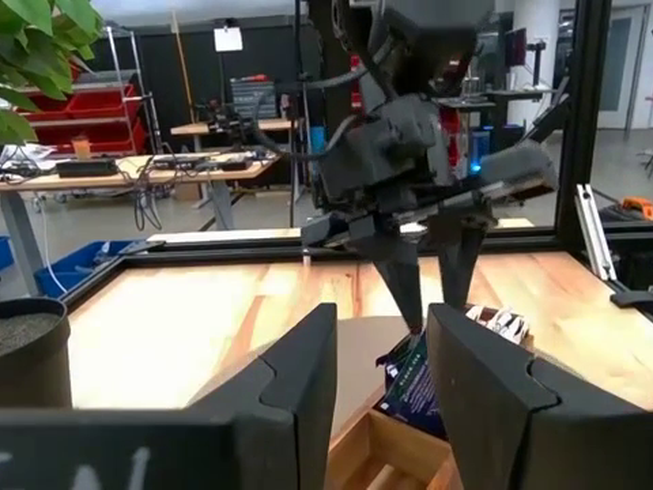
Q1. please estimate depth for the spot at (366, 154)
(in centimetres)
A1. ~26 cm

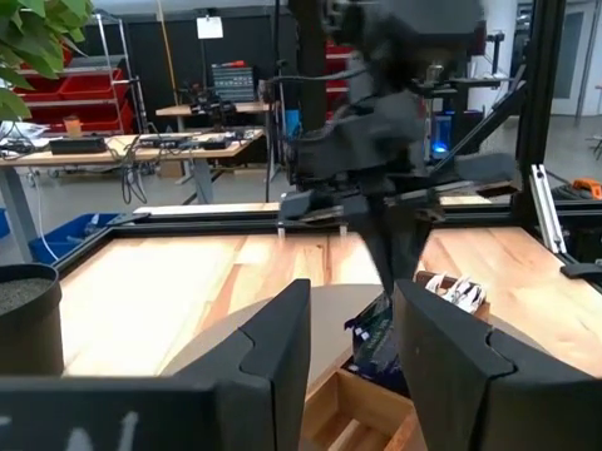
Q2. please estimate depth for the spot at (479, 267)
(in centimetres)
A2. ~56 cm

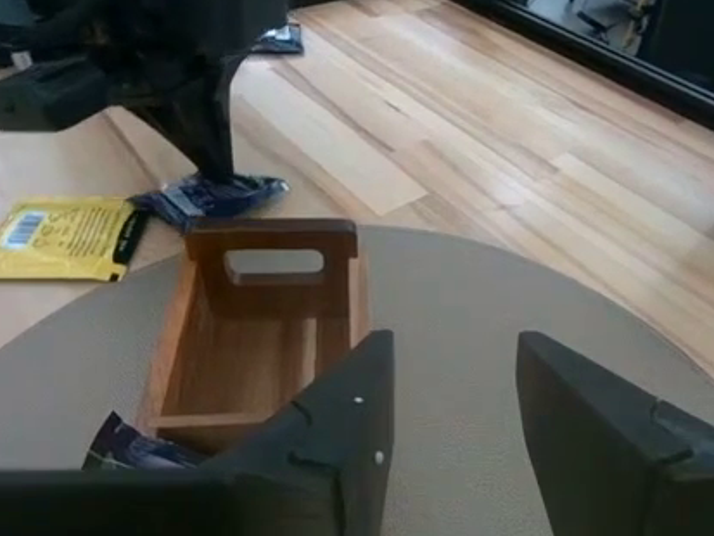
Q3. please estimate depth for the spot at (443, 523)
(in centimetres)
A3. ~21 cm

